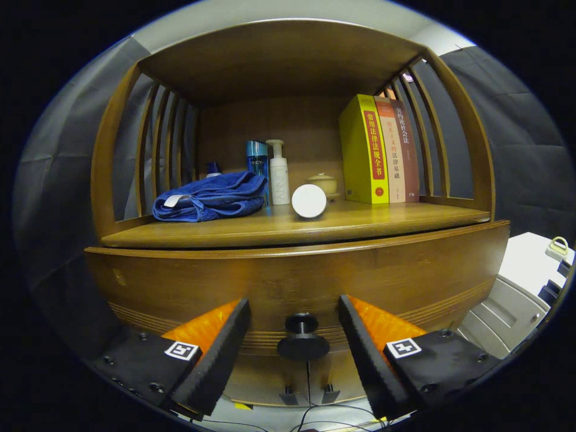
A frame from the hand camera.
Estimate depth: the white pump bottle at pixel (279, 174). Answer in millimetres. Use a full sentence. The distance from the camera to the white pump bottle at pixel (279, 174) is 518 mm.
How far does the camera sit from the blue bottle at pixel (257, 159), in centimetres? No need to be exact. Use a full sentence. The blue bottle at pixel (257, 159) appears at a camera distance of 49 cm.
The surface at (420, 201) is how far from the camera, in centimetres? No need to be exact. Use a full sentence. The distance between the lens and the surface at (420, 201) is 36 cm.
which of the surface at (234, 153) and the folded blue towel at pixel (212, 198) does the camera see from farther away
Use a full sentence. Comparing the folded blue towel at pixel (212, 198) and the surface at (234, 153), the more distant object is the surface at (234, 153).
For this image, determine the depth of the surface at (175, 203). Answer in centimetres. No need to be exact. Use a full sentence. The camera is separated from the surface at (175, 203) by 29 cm.
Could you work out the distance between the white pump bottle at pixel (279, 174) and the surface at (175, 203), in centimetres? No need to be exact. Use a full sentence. The distance of the white pump bottle at pixel (279, 174) from the surface at (175, 203) is about 30 cm.
